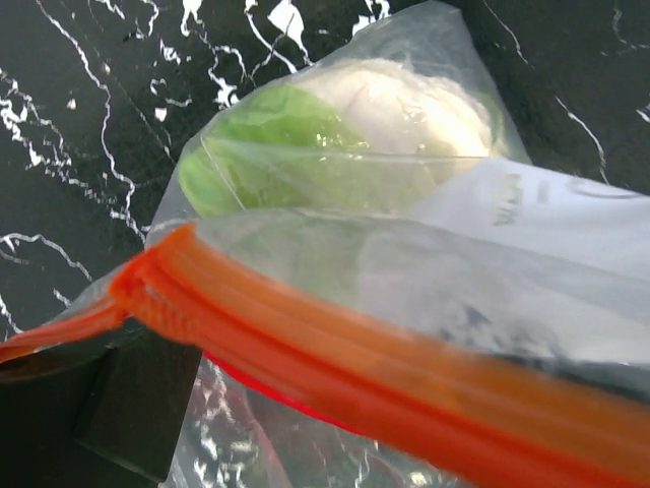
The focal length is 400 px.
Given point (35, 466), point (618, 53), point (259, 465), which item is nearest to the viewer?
point (35, 466)

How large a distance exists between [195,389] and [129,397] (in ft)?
0.508

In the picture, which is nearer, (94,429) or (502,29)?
(94,429)

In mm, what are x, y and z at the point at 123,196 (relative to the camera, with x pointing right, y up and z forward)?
(-111, 28, 215)

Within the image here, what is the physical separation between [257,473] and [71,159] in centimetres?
21.1

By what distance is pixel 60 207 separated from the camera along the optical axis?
0.218 meters

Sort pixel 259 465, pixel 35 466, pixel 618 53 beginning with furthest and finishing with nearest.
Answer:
pixel 259 465 → pixel 618 53 → pixel 35 466

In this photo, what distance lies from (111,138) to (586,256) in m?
0.259

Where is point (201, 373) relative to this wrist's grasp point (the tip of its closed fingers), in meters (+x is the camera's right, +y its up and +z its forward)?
(-0.071, -0.054, 0.081)

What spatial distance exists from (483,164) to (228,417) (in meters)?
0.201

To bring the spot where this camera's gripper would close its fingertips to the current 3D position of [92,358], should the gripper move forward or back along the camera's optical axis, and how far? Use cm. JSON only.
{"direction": "back", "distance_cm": 7.0}

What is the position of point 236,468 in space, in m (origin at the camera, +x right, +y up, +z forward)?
(-0.055, -0.135, 0.240)

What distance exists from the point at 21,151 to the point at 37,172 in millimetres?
13

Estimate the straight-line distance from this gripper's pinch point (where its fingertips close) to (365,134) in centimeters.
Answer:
8.3

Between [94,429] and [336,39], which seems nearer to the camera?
[94,429]

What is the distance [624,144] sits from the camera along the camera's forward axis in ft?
0.626

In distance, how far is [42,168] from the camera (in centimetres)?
21.5

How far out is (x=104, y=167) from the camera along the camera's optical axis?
8.36 inches

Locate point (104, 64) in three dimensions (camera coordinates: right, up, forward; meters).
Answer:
(-0.115, 0.095, 0.203)

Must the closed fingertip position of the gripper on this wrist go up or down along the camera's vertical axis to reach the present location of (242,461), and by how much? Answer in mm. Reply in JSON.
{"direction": "down", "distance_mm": 110}

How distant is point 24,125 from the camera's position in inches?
8.33

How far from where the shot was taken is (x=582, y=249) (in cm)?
20.6

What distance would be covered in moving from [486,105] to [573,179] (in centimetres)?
5.7

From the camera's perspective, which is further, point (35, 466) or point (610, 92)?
point (610, 92)

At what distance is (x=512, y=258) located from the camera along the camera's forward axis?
0.679ft

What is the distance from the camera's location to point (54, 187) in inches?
8.53

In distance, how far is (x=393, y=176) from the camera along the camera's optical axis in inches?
7.53
